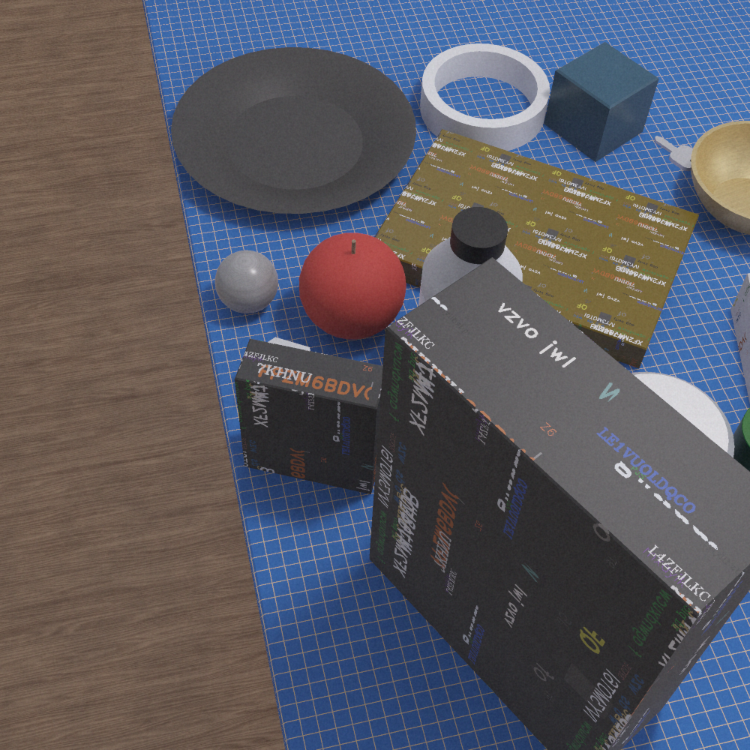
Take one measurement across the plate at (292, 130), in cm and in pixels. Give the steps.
True span ≈ 17.3 cm
Edge pixels: (171, 130), (415, 130)
Apparent span = 415 - 171 = 244 px
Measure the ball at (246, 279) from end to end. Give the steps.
True span ≈ 3.9 cm
Edge pixels: (246, 250), (246, 313)
Apparent span = 313 - 250 = 63 px
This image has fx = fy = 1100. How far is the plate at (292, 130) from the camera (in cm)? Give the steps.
Depth = focal length × true span / apparent span = 1100 × 17.3 / 244 = 78.0 cm
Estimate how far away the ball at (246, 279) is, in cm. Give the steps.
Depth = focal length × true span / apparent span = 1100 × 3.9 / 63 = 68.1 cm
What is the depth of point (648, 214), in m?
0.740
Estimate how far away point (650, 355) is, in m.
0.697
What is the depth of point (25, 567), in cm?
160.5
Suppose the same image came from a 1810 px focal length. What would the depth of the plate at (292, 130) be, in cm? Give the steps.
Depth = focal length × true span / apparent span = 1810 × 17.3 / 244 = 128.3 cm
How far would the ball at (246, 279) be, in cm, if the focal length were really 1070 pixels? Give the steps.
Depth = focal length × true span / apparent span = 1070 × 3.9 / 63 = 66.2 cm
